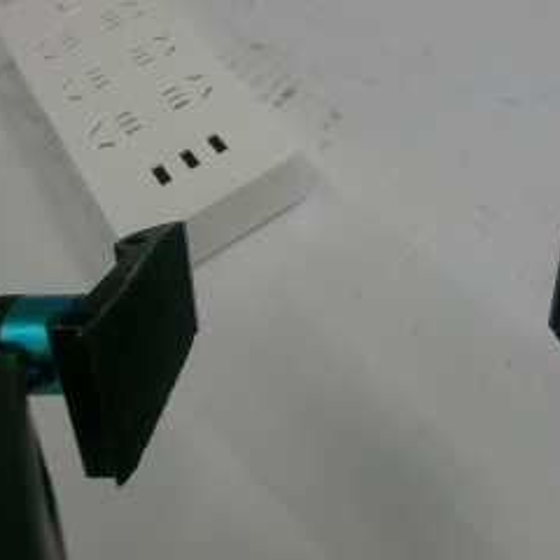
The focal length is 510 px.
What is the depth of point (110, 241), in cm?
24.1
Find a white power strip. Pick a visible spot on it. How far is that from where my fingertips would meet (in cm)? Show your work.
Where the fingertips would meet: pixel (373, 309), depth ≈ 11.2 cm
White power strip: pixel (180, 148), depth ≈ 22.6 cm
Forward = object depth - fingertip depth = 22.6 - 11.2 = 11.4 cm
Right of the fingertips ≈ -7.7 cm
Down from the fingertips ≈ -6.5 cm
Total distance = √(forward² + right² + down²) = √(11.4² + (-7.7)² + (-6.5)²) = 15.2 cm
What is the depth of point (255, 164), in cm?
21.6
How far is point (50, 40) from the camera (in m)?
0.28
